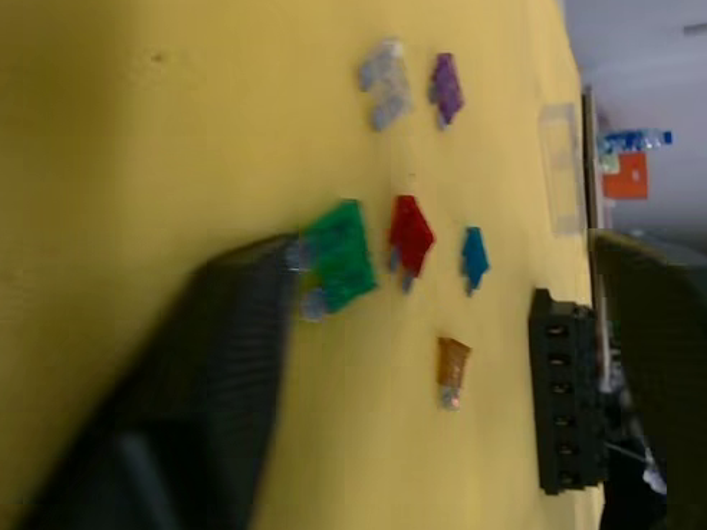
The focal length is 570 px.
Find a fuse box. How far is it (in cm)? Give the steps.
Location: (564, 395)
Opposite edges: (561, 300), (575, 489)
Span in the image = sqrt((575 - 561)**2 + (489 - 300)**2) = 190 px
Real span ~ 9.7 cm
Distance = focal length * real span / span in the image = 570 * 9.7 / 190 = 29.1 cm
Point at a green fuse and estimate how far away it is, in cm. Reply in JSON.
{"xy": [339, 257], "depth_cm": 11.0}
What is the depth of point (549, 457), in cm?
28.9
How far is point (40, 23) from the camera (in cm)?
6.2
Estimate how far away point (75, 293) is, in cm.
6.3
